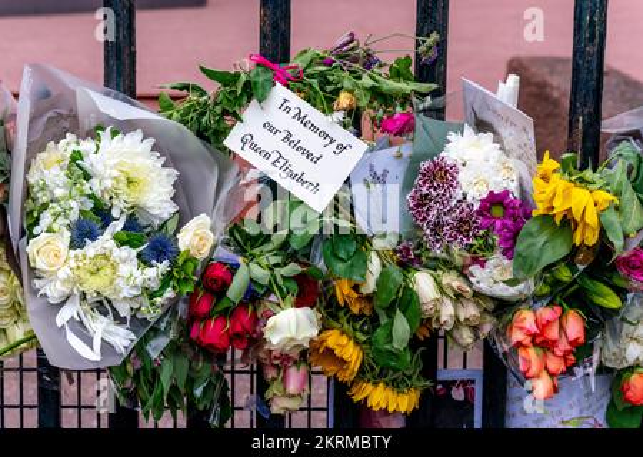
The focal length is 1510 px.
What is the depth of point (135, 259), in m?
1.880
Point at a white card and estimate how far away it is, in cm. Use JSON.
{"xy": [296, 146], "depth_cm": 196.4}
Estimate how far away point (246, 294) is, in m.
1.919
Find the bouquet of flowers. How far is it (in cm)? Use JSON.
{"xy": [106, 214], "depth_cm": 190.1}
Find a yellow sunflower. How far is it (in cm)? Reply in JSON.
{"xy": [569, 202], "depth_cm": 184.6}
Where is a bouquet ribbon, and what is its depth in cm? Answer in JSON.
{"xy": [279, 70], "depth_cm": 195.2}
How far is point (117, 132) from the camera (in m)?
1.918
